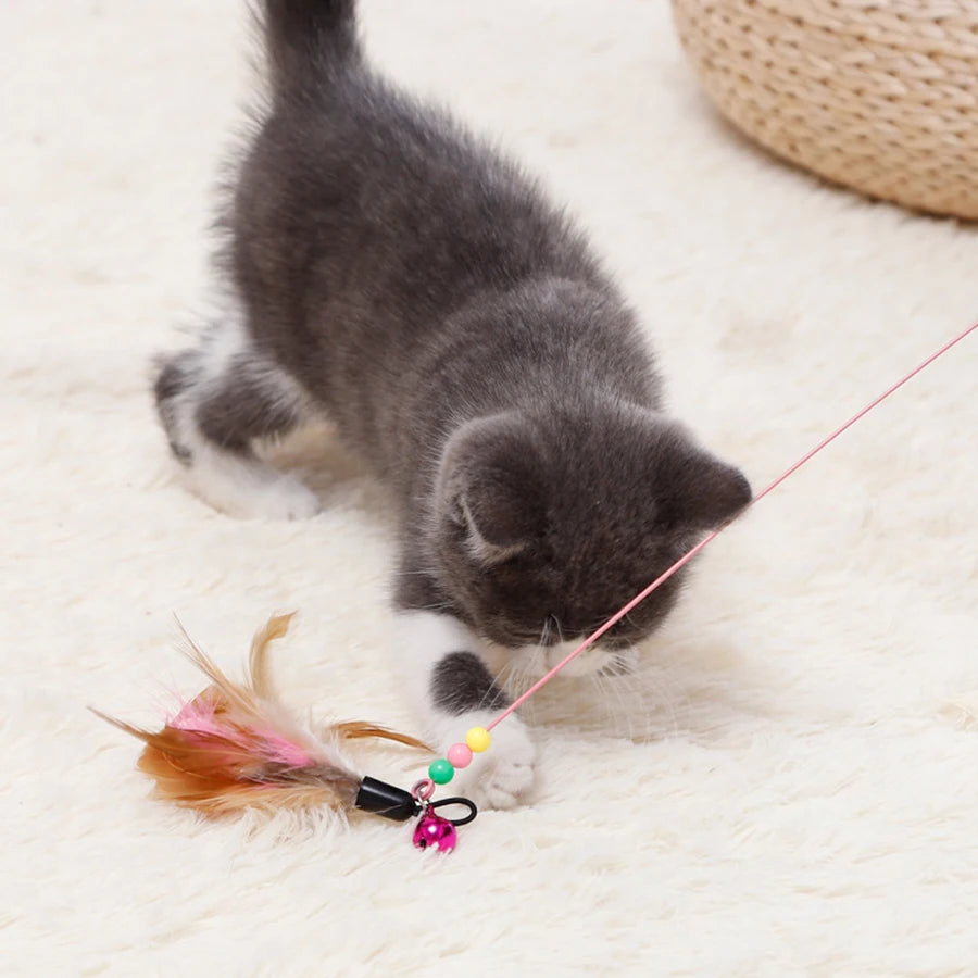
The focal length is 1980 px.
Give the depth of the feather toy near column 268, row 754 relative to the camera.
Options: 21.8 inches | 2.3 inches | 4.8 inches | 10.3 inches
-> 21.8 inches
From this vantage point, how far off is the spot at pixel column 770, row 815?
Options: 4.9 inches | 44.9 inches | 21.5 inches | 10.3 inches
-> 21.5 inches
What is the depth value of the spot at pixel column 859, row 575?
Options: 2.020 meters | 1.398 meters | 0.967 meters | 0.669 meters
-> 0.669 meters
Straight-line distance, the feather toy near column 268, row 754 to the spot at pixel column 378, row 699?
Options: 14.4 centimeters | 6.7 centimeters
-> 6.7 centimeters
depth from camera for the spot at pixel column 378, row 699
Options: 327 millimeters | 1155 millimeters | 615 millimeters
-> 615 millimeters
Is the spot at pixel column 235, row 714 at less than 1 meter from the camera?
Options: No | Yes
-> Yes
